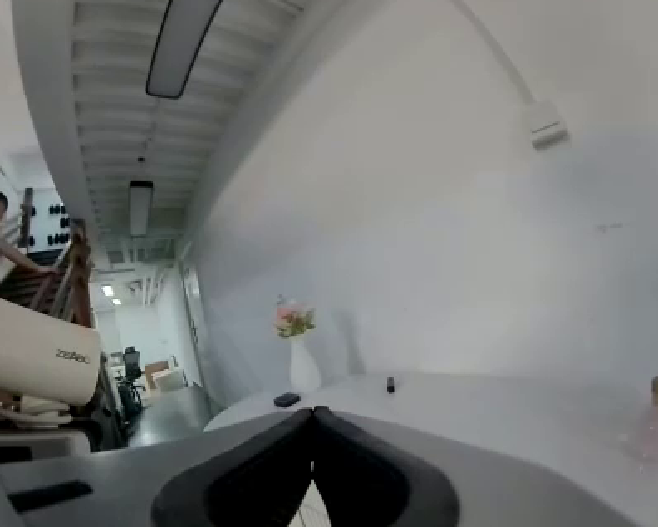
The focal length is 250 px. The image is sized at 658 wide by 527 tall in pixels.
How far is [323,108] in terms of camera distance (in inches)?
38.75

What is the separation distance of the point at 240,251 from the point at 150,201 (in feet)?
3.817

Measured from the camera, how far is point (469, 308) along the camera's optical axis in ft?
2.037

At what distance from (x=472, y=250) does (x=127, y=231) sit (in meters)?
3.840

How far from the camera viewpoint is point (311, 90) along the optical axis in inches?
40.64

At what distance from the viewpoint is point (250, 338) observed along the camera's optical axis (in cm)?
167.2

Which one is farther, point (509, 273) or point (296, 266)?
point (296, 266)

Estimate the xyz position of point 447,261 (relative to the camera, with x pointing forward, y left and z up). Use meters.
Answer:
(0.662, -0.329, 0.007)

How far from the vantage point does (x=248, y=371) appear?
1.763 meters

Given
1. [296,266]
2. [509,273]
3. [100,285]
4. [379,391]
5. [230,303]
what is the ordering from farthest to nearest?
[100,285] → [230,303] → [296,266] → [379,391] → [509,273]

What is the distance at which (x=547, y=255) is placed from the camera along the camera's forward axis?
1.561 feet

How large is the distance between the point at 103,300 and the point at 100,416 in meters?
3.825

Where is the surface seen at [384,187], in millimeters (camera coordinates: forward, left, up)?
(802, -182, 251)

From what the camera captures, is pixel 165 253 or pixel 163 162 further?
pixel 165 253

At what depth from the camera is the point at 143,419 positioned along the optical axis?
234.4cm

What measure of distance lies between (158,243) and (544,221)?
4393mm

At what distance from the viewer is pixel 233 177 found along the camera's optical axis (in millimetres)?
1715
